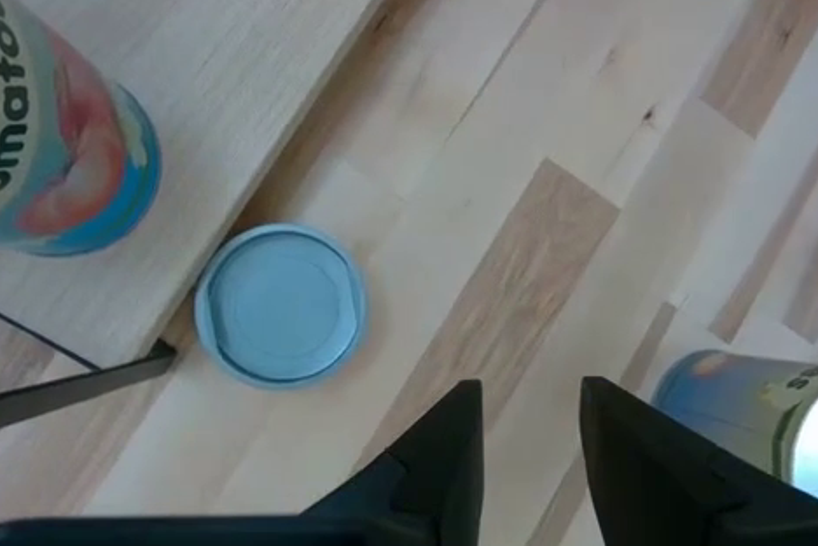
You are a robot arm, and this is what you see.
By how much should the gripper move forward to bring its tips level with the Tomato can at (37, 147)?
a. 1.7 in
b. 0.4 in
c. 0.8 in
a

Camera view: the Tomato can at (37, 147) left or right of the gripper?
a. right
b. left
b

